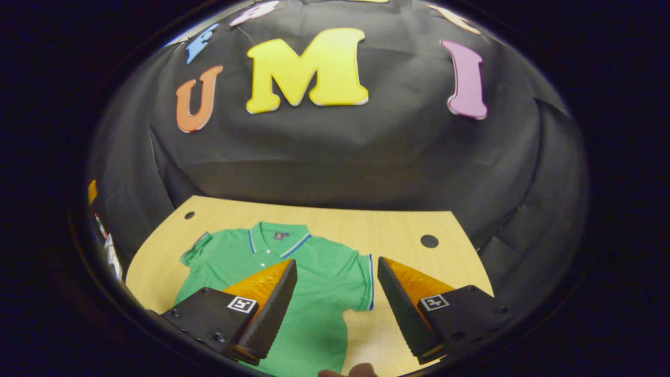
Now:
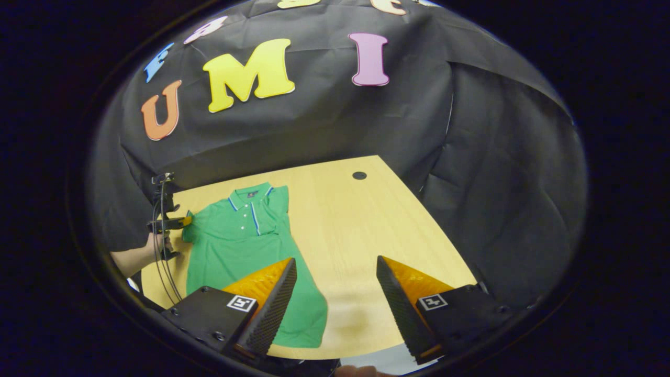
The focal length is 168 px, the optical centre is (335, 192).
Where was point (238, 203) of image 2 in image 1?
[259, 244]
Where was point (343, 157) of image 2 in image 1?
[410, 208]
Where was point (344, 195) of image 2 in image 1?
hidden
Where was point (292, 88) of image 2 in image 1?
[364, 98]
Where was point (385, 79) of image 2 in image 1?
[484, 111]
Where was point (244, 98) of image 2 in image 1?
[294, 101]
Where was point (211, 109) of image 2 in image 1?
[250, 107]
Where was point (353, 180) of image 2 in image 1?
[420, 247]
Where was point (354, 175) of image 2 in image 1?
[422, 239]
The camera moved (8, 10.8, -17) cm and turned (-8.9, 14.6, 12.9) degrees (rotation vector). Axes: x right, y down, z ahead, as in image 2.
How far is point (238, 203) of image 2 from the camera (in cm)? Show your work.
In image 1: (259, 244)
Lens distortion: too large to triangulate
Estimated depth ≈ 52.5 cm
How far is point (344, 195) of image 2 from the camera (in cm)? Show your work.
In image 1: hidden, so can't triangulate
Estimated depth ≈ 52.6 cm
